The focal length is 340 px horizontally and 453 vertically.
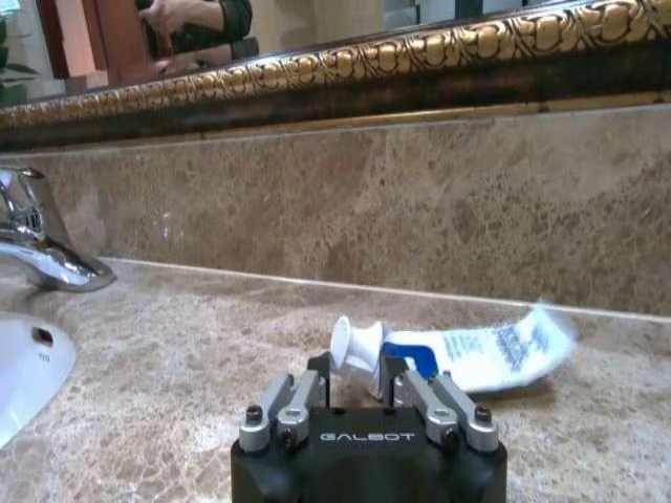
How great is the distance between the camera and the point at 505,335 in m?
0.242

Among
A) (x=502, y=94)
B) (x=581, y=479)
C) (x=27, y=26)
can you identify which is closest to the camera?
(x=581, y=479)

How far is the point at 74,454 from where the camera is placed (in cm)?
21.0

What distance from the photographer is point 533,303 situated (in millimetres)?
299

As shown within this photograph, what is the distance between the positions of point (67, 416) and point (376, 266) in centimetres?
26.5

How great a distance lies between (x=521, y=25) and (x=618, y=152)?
0.102 m

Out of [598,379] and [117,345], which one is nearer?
[598,379]

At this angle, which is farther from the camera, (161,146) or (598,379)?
(161,146)

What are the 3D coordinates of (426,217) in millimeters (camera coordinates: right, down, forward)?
(82, -29, 319)

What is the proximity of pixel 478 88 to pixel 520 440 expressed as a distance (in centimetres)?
20.0

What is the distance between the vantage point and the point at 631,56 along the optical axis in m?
0.233

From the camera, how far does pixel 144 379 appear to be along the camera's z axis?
265 mm

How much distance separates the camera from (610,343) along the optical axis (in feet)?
0.817

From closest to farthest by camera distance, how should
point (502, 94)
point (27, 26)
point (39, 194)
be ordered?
point (502, 94), point (39, 194), point (27, 26)

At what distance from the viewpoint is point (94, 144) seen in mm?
475

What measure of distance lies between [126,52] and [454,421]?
2523 millimetres

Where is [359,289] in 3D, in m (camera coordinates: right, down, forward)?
(0.022, 0.024, 0.356)

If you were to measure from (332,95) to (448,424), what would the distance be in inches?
10.19

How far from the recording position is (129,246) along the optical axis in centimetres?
49.1

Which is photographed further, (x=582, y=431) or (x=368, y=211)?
(x=368, y=211)

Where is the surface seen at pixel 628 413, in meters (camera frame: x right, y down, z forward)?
(0.169, 0.067, 0.197)

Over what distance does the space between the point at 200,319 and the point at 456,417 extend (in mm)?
277

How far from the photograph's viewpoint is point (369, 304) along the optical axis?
33.0 centimetres
